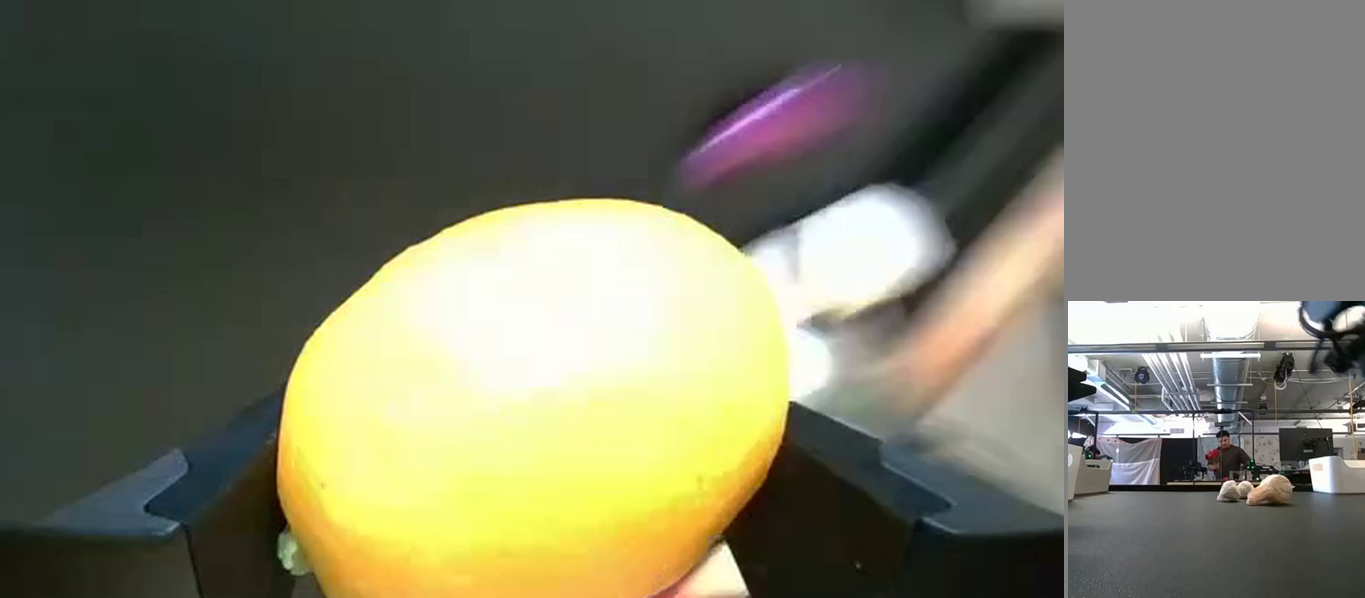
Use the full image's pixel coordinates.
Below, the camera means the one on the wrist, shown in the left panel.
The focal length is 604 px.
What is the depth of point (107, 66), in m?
0.153
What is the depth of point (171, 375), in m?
0.189
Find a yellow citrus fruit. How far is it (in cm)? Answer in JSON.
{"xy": [529, 416], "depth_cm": 6.4}
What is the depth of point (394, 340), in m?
0.070
